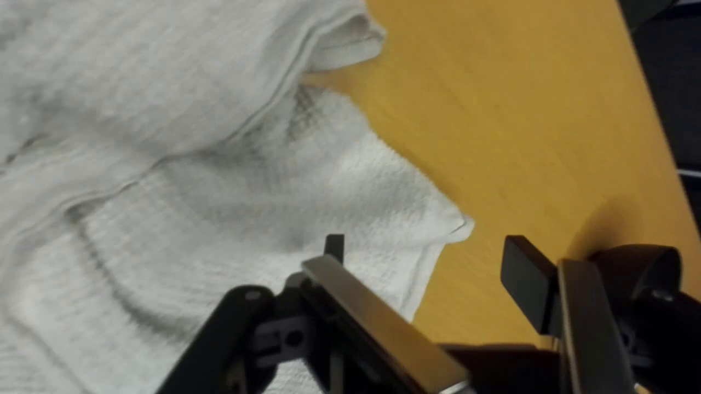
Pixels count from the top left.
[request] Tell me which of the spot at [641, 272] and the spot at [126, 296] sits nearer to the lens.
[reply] the spot at [126, 296]
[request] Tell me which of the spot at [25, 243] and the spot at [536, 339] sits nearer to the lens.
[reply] the spot at [25, 243]
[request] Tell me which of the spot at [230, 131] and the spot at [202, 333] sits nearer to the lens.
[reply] the spot at [202, 333]
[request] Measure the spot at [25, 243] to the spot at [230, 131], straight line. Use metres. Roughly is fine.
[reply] 0.09 m
